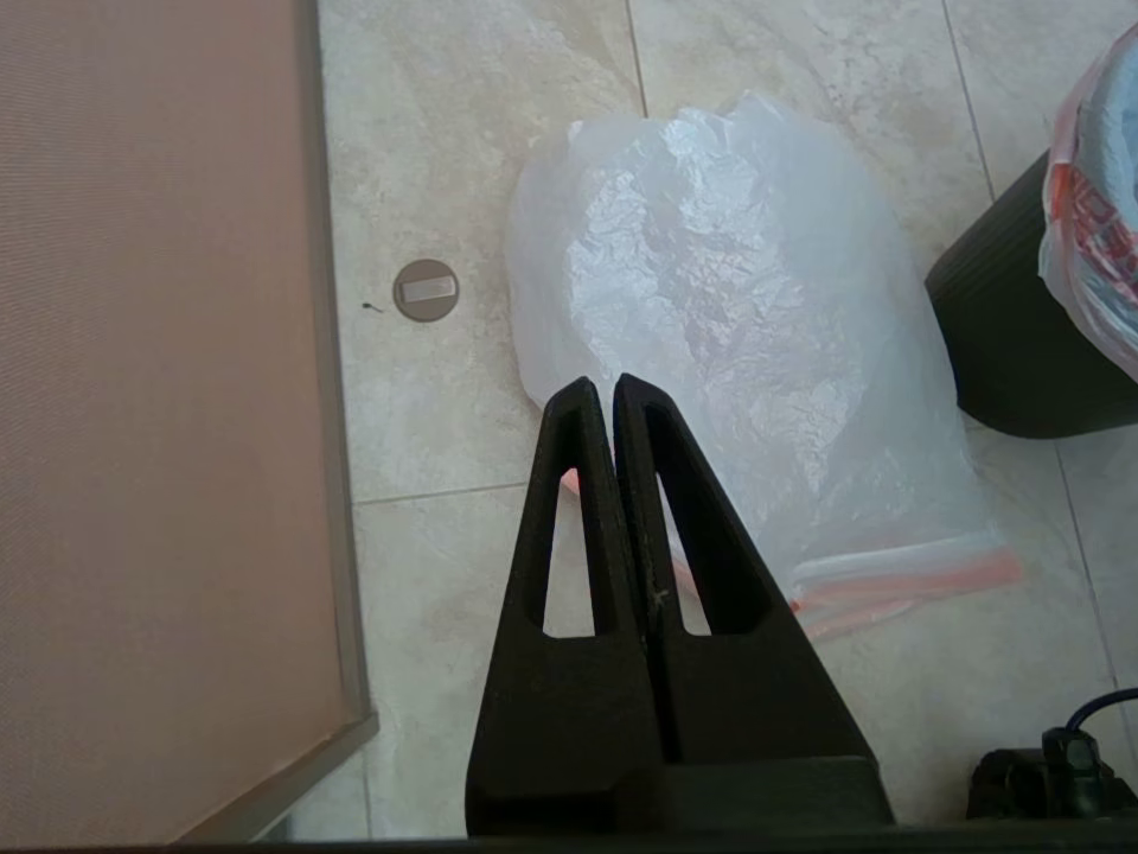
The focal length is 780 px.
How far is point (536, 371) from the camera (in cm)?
58.5
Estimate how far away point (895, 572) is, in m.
0.62
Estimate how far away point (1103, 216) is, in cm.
40.9
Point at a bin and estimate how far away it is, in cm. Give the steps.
Position in the image: (1005, 345)
Edge pixels: (973, 225), (1086, 433)
Span in the image = sqrt((1086 - 973)^2 + (433 - 225)^2) = 237 px
Actual span ≈ 17.9 cm
Distance from the camera = focal length * actual span / span in the image = 780 * 17.9 / 237 = 58.9 cm
